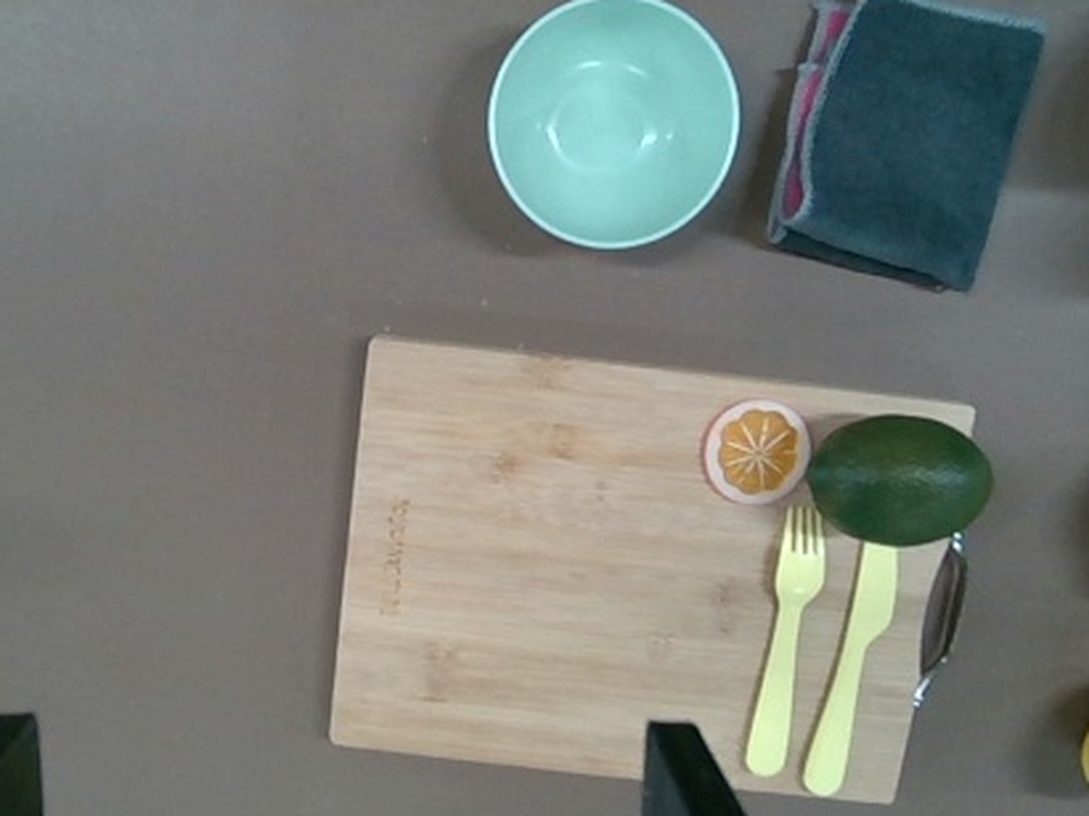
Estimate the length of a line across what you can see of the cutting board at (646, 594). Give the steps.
True size ~ 23.8 cm
Edge pixels: (626, 778), (672, 373)
Size in the image = sqrt((672 - 626)**2 + (778 - 373)**2) = 408 px
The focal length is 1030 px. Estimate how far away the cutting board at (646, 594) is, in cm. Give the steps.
Depth = focal length * true size / size in the image = 1030 * 23.8 / 408 = 60.1 cm
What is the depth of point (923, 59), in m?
0.518
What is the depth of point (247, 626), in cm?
59.5
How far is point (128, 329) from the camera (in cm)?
56.9
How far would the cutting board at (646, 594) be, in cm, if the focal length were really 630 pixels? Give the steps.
Depth = focal length * true size / size in the image = 630 * 23.8 / 408 = 36.8 cm
